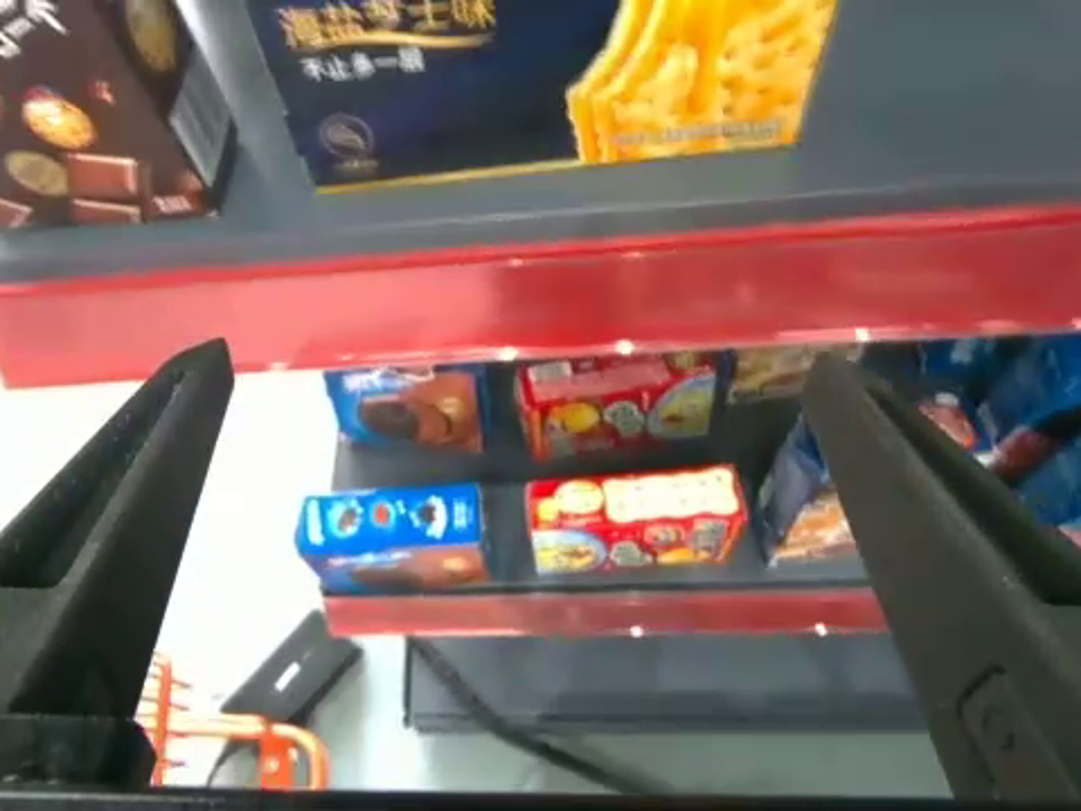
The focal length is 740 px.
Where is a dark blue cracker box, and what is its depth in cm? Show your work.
Pixel: (392, 539)
Opposite edges: (298, 546), (480, 534)
Size in pixels = √((480 − 298)² + (546 − 534)²) = 182 px
Actual size ≈ 13.0 cm
Distance from the camera = focal length × actual size ÷ size in pixels = 740 × 13.0 ÷ 182 = 52.9 cm
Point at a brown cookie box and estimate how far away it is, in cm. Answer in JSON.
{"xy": [50, 100], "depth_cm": 20.6}
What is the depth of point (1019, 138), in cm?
21.2
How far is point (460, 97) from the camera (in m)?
0.212
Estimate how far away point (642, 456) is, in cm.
61.2
